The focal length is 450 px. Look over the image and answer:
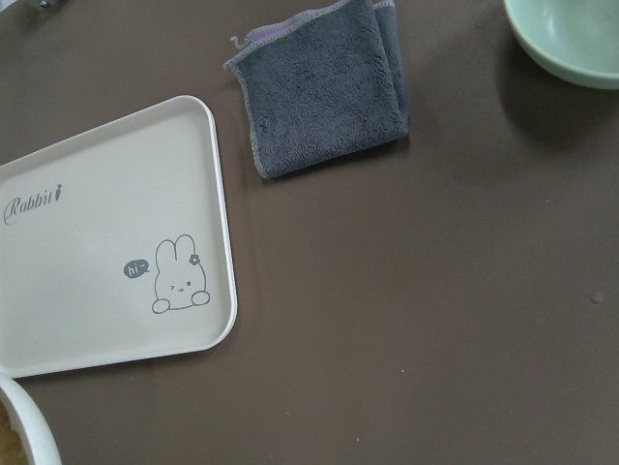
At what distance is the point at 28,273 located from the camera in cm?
45.9

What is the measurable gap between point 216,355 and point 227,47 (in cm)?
26.9

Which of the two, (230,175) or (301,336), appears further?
(230,175)

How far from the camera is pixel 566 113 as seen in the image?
0.29m

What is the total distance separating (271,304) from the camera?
0.35m

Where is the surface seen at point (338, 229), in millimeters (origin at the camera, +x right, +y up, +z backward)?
(22, 1, -341)

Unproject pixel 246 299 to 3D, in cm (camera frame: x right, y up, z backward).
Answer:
(-5.2, -5.6, -36.3)

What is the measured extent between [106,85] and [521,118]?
0.39 meters

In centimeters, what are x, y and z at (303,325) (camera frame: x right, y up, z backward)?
(-0.6, -7.2, -34.2)

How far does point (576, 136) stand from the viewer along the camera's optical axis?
0.29 meters

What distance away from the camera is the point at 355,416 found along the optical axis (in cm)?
31.8

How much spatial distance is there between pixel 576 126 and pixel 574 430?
190mm

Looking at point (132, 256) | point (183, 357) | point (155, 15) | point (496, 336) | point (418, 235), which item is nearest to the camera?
point (496, 336)

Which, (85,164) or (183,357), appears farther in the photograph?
(85,164)

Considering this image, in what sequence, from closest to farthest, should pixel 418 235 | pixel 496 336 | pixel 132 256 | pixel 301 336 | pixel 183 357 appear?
pixel 496 336 → pixel 418 235 → pixel 301 336 → pixel 183 357 → pixel 132 256

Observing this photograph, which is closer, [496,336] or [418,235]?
[496,336]

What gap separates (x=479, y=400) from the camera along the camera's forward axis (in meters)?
0.29

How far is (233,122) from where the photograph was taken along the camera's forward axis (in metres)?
0.39

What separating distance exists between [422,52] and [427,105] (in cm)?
4.2

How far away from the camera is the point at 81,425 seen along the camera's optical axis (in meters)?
0.41

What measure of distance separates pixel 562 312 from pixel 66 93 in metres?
0.50

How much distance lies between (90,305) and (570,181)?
41.1 cm

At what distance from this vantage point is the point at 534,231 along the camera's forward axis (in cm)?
29.1
